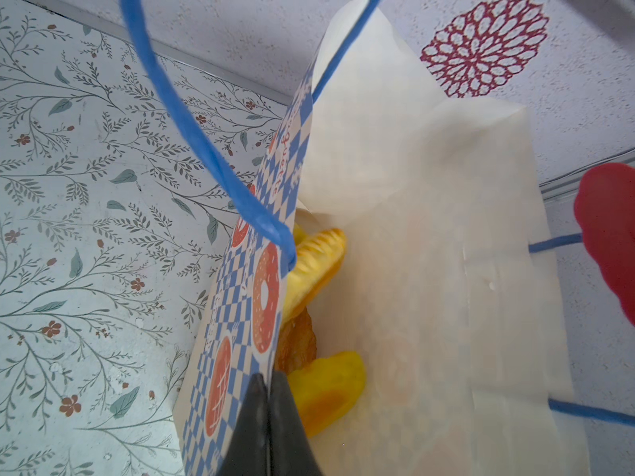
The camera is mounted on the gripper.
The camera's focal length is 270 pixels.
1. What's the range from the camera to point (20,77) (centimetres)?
About 27.6 cm
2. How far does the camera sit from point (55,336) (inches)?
About 9.4 in
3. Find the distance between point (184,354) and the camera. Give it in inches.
About 11.6 in
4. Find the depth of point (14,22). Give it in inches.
About 11.4 in
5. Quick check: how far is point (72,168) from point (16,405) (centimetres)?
About 24.5 cm
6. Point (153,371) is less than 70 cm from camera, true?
Yes
